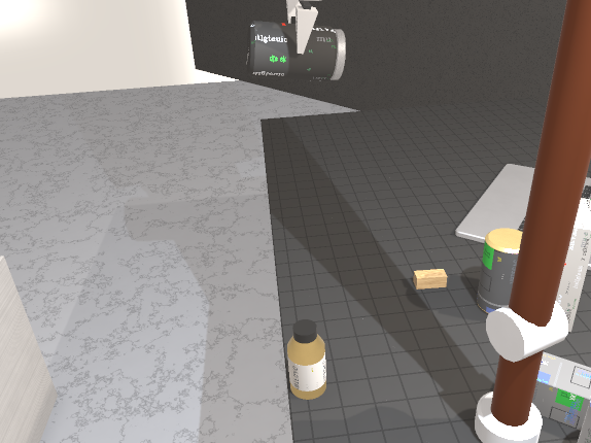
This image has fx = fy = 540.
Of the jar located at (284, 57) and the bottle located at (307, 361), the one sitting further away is the jar.
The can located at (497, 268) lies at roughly 0.767 meters from the camera.
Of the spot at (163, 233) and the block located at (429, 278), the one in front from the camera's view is the block located at (429, 278).
